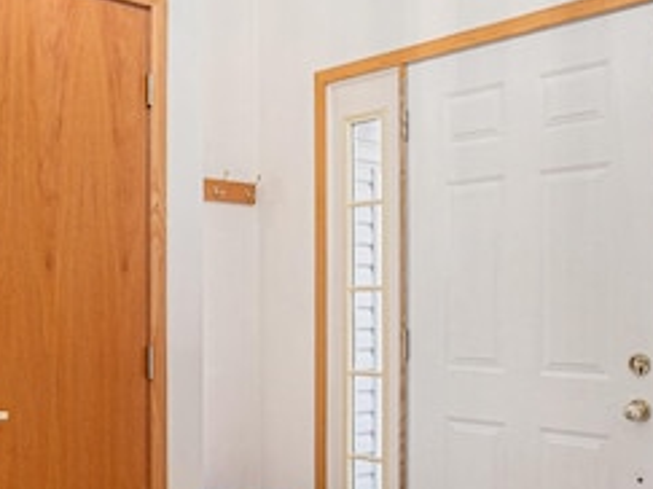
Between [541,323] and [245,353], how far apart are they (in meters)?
1.38

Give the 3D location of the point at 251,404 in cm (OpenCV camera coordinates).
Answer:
(-34, 72, 381)

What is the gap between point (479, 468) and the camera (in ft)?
10.1

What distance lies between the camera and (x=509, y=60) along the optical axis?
310 centimetres

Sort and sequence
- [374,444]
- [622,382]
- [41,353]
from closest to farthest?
[41,353] → [622,382] → [374,444]

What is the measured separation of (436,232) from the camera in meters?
3.25

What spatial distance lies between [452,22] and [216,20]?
44.1 inches

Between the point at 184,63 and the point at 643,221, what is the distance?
4.87ft

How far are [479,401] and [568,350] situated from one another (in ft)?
1.23

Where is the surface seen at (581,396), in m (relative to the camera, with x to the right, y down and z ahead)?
(0.80, 0.49, 2.86)

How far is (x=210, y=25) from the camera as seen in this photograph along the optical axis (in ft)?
12.5

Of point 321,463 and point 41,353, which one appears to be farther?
point 321,463

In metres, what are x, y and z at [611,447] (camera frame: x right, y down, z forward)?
(0.87, 0.64, 2.77)

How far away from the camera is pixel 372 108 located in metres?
3.50

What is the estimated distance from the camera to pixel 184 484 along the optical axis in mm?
2623

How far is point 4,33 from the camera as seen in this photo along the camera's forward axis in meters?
2.31

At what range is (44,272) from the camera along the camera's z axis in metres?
2.34

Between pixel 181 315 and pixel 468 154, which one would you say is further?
pixel 468 154

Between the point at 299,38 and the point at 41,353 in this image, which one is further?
the point at 299,38

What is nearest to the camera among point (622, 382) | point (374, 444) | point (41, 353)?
point (41, 353)

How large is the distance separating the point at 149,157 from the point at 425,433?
57.6 inches

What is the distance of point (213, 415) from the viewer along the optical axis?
145 inches

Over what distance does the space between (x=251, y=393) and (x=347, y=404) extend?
0.52 m
